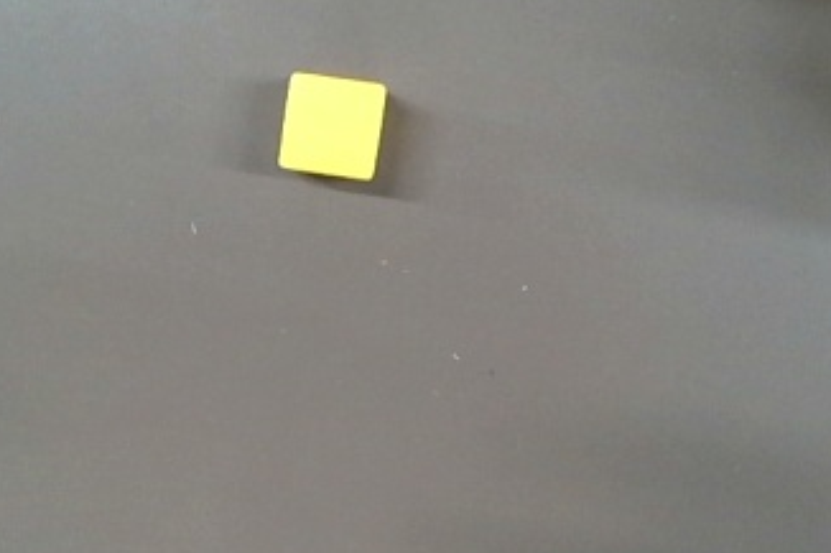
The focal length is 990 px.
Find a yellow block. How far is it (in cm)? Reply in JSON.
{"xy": [332, 113], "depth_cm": 51.1}
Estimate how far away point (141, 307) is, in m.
0.576
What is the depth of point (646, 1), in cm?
52.5
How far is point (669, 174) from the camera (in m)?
0.539
